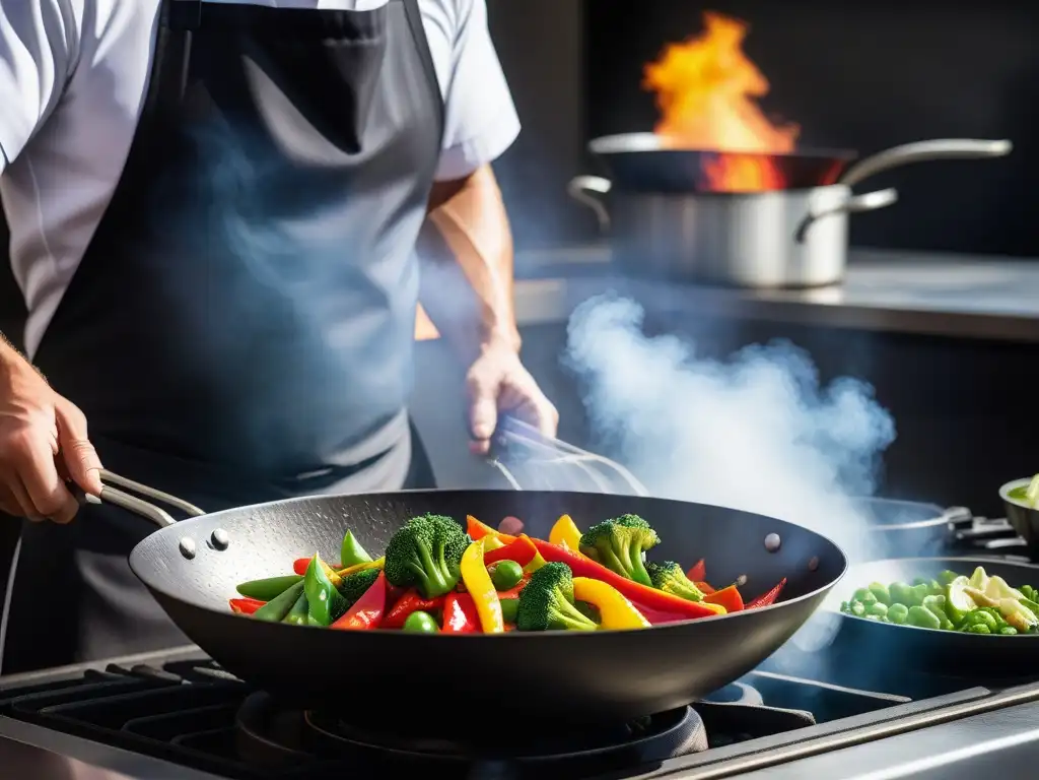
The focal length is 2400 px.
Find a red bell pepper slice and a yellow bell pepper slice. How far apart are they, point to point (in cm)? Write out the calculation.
Red bell pepper slice: at (622, 582), depth: about 128.5 cm
Yellow bell pepper slice: at (482, 589), depth: about 125.4 cm
Gap in the image plane: about 7.5 cm
Depth gap = 128.5 - 125.4 = 3.1 cm
Total distance = sqrt(gap in the image plane^2 + depth gap^2) = sqrt(7.5^2 + 3.1^2) = 8.1 cm
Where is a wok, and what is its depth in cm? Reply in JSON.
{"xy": [474, 660], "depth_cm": 114.9}
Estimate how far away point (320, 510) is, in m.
1.47
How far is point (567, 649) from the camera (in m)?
1.15
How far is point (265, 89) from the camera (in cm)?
189.3
